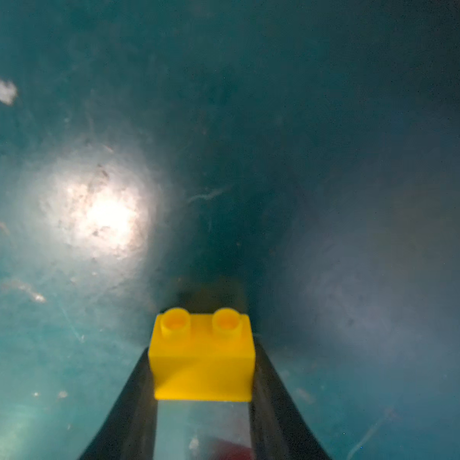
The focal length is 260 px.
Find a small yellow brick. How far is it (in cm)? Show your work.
Pixel: (202, 368)
Edge pixels: (147, 352), (254, 355)
Size in the image = √((254 - 147)² + (355 - 352)²) = 107 px
Real size ≈ 3.2 cm
Distance from the camera = focal length × real size / size in the image = 260 × 3.2 / 107 = 7.8 cm
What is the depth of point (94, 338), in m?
0.099
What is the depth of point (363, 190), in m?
0.073
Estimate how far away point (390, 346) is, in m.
0.093
